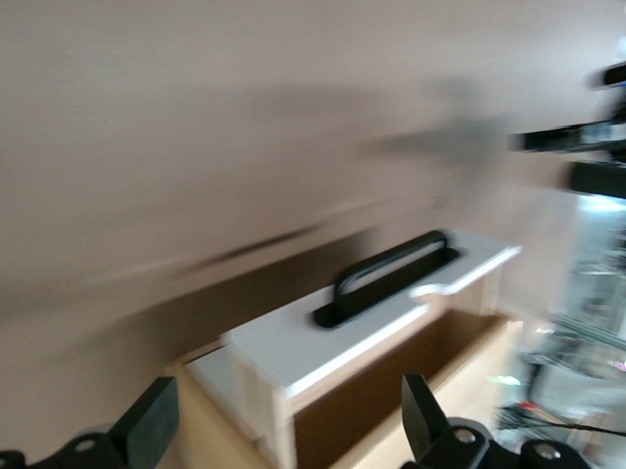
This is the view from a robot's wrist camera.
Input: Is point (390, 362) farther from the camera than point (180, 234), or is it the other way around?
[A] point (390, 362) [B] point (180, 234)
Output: A
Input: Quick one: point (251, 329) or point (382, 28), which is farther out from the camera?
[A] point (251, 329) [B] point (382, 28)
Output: B
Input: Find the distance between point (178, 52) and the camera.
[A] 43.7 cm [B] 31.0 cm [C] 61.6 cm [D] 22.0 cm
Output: B
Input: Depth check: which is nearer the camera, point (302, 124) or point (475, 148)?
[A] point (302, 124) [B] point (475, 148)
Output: A
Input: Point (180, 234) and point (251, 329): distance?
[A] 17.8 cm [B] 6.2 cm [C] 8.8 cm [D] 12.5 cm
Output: D
